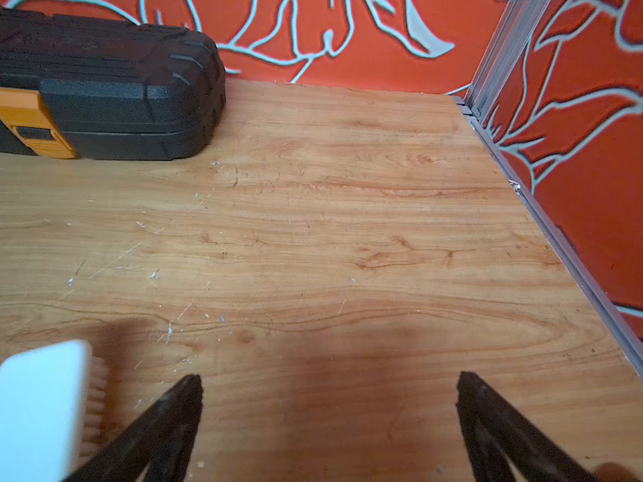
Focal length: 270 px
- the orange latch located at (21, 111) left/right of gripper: left
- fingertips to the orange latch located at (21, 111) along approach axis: 16.4 cm
